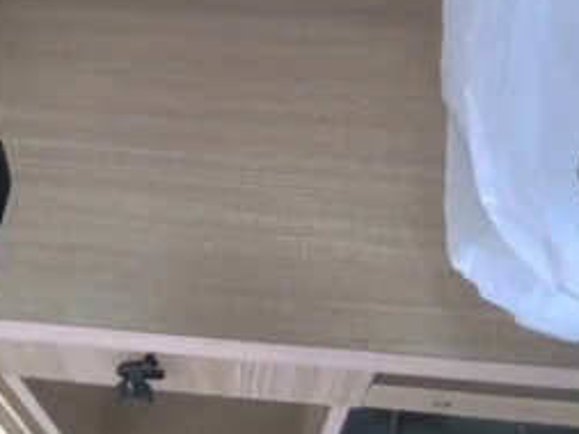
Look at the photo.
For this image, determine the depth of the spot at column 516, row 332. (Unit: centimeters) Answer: 43.3 cm
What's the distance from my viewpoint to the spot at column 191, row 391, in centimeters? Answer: 52.8 cm
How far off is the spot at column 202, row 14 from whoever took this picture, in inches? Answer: 21.6 in
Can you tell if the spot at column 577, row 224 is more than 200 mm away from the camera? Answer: Yes
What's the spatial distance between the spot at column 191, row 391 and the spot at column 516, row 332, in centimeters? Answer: 22.3 cm
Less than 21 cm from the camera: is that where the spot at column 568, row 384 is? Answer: No
